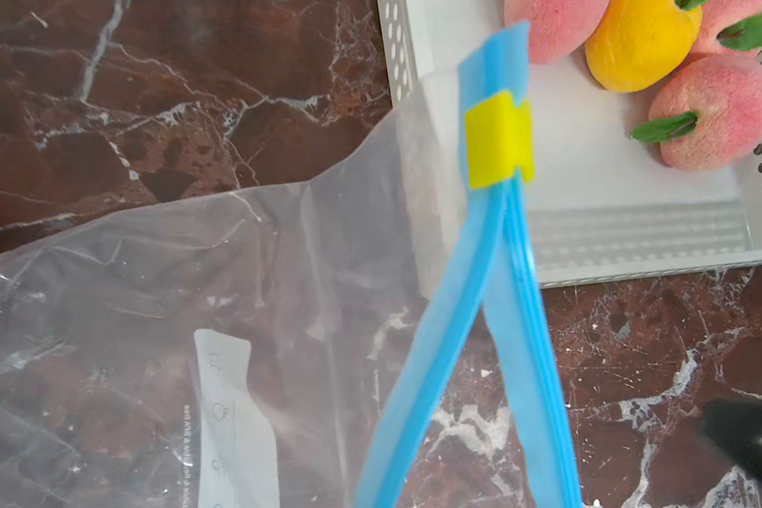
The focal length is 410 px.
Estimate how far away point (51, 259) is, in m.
0.24
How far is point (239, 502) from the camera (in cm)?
24.4
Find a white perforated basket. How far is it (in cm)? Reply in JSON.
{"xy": [625, 217], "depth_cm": 33.3}
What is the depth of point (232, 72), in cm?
28.5
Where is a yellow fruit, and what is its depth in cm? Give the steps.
Pixel: (641, 41)
Opposite edges: (606, 10), (687, 53)
Size in pixels = √((687 - 606)² + (53 - 10)²) = 92 px
Physical size ≈ 6.6 cm
Distance from the camera = focal length · physical size / size in pixels = 410 · 6.6 / 92 = 29.4 cm
